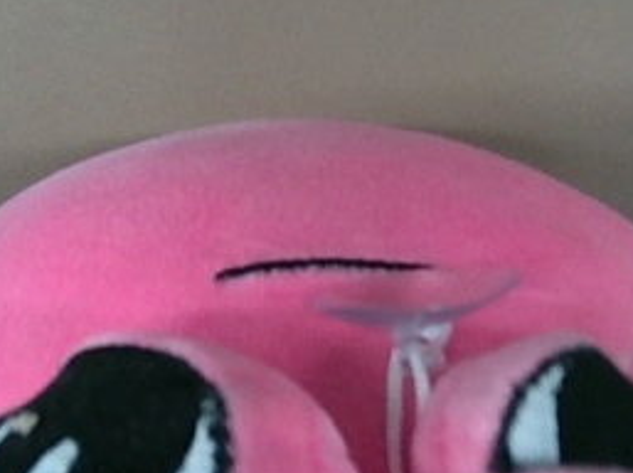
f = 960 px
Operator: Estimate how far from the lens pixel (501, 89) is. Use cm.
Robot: 25.0
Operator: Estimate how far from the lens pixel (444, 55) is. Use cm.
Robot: 24.8
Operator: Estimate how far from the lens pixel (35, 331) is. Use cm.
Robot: 16.0
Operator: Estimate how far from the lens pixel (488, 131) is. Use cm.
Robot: 25.3
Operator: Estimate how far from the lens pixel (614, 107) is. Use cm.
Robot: 25.1
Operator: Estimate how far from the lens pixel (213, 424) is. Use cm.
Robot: 9.7
